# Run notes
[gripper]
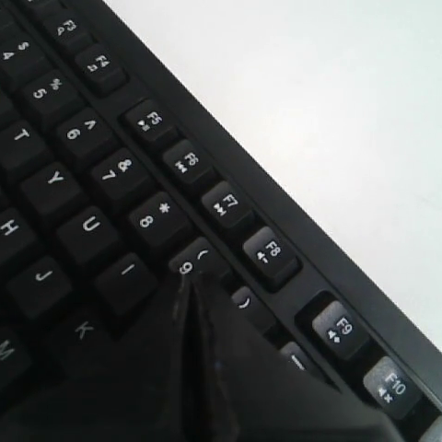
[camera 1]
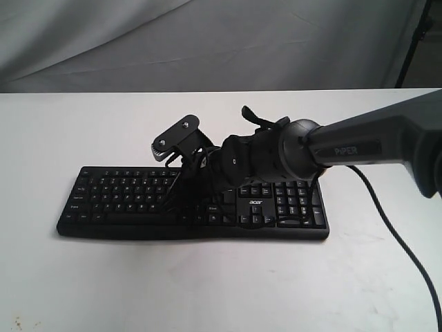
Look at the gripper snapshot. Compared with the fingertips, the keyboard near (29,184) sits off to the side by 4.9 centimeters left.
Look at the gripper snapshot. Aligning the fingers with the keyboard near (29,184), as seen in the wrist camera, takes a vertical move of 3.0 centimeters up.
